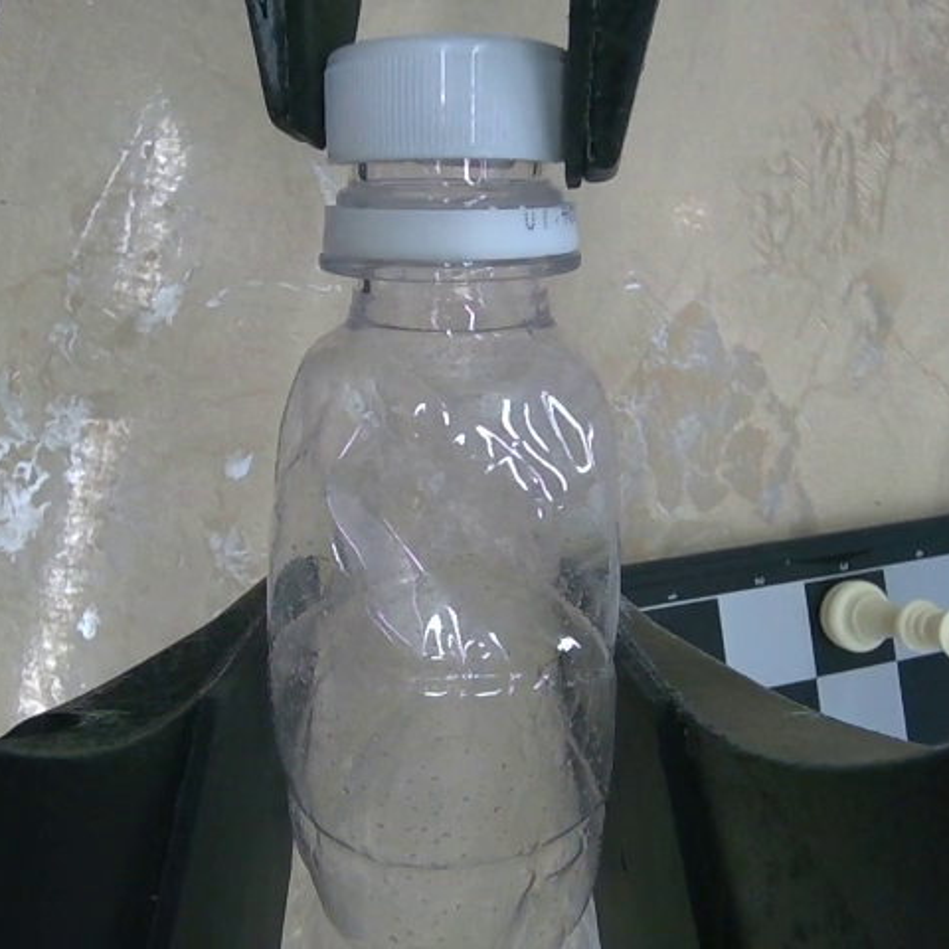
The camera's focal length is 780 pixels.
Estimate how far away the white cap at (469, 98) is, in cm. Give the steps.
Physical size ≈ 2.5 cm
Edges: (327, 100), (560, 98)
Size in the image = √((560 - 327)² + (100 - 98)²) = 233 px
Depth = focal length · physical size / size in the image = 780 · 2.5 / 233 = 8.4 cm
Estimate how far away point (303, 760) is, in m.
0.094
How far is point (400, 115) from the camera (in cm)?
8.0
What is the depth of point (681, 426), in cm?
30.0
